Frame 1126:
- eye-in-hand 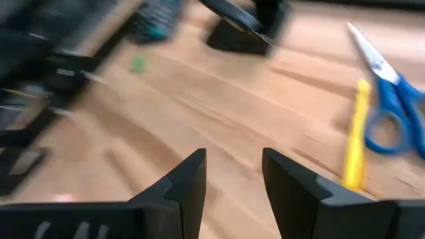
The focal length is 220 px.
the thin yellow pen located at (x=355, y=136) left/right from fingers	0.139 metres right
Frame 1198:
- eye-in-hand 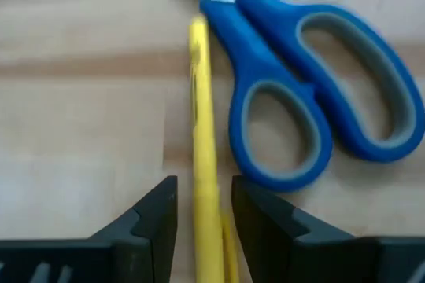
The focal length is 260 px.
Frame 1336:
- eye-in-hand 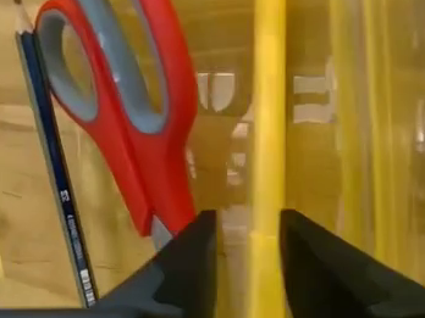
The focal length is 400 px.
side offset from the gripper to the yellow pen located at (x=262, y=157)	0.003 metres right
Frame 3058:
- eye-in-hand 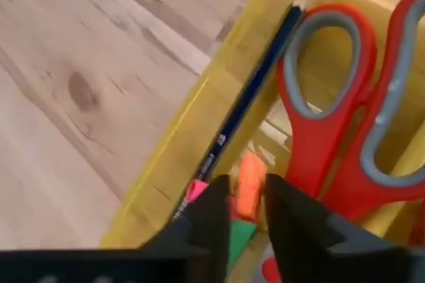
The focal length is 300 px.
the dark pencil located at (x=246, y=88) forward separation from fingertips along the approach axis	0.043 metres
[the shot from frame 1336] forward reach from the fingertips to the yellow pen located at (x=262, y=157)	0.013 metres
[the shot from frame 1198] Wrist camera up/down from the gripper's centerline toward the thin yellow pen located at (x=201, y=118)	up
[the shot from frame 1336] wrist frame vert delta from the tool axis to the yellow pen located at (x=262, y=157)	0.015 metres up
